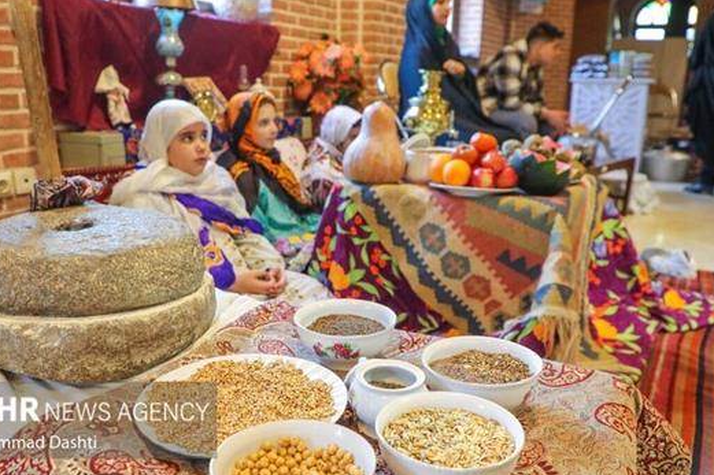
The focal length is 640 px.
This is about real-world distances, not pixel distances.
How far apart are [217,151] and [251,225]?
740 mm

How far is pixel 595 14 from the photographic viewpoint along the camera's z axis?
33.1ft

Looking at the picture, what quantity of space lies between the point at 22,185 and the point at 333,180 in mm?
1343

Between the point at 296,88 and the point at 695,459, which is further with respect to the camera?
the point at 296,88

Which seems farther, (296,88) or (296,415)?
(296,88)

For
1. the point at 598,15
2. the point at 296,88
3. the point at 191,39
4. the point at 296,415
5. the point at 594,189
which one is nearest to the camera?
the point at 296,415

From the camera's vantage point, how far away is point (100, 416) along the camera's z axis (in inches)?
32.9

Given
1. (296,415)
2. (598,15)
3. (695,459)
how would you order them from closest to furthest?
1. (296,415)
2. (695,459)
3. (598,15)

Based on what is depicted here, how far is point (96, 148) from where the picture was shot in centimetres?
245

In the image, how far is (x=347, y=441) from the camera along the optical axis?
2.38 ft

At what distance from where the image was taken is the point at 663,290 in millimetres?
3037

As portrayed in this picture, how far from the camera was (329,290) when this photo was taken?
2182mm

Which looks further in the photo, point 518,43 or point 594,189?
point 518,43

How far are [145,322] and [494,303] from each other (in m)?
1.30

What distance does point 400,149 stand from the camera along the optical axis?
85.4 inches

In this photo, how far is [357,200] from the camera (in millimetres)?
2134

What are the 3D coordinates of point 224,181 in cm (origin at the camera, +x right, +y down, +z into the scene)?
(-47, -20, 227)

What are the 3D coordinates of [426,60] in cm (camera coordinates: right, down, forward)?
(42, -107, 387)

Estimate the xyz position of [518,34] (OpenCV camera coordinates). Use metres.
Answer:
(1.93, -2.42, 7.66)

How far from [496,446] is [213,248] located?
1.45 m

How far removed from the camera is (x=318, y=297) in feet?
6.92

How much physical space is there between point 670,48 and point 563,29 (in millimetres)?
2744

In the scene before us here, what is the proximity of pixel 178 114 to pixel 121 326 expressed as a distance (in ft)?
3.99
